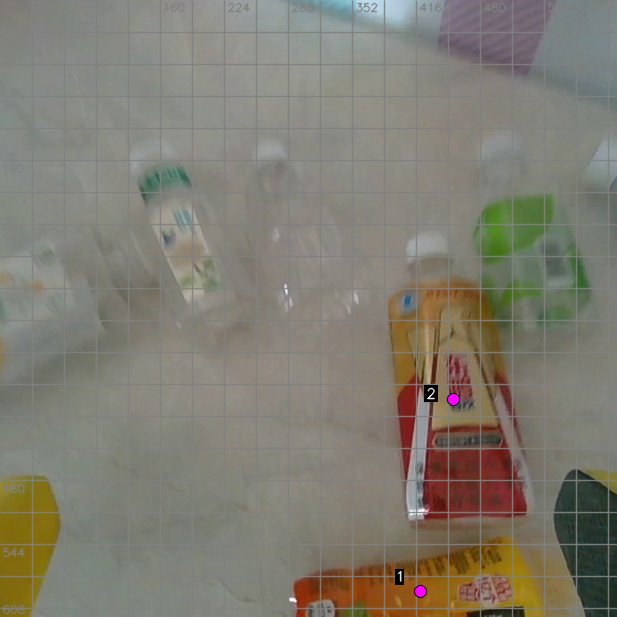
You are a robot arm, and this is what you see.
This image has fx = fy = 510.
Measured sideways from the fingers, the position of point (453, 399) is 8.3 cm right.
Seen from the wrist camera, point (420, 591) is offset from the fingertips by 6.0 cm right.
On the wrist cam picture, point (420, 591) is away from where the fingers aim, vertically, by 16.9 cm down.
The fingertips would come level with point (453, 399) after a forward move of 16.1 cm.
